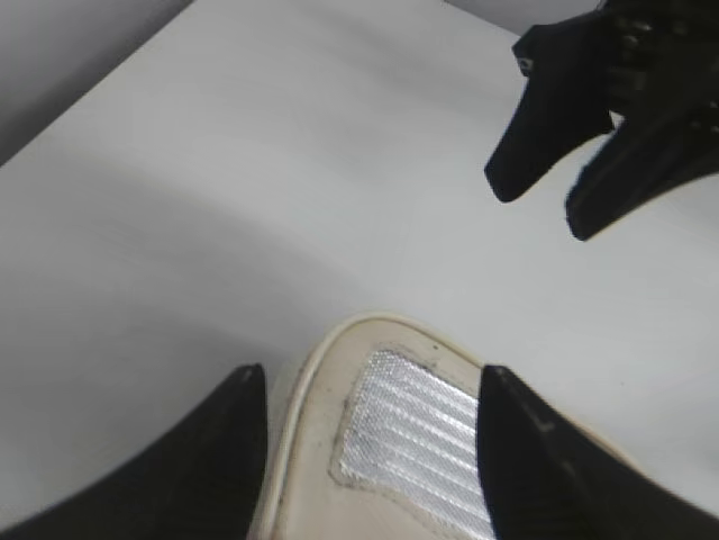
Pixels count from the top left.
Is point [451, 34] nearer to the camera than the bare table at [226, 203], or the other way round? Looks like the bare table at [226, 203].
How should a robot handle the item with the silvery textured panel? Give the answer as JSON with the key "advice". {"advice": "Grip it gently by its outer edges and avoid pressing or scraping the textured panel."}
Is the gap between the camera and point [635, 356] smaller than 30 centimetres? No
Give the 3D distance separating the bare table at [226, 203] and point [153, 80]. approx 13.8 centimetres
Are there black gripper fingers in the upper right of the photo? Yes, there are.
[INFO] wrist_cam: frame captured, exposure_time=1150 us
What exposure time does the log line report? 1150 us
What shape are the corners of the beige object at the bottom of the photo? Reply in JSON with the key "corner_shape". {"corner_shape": "rounded"}
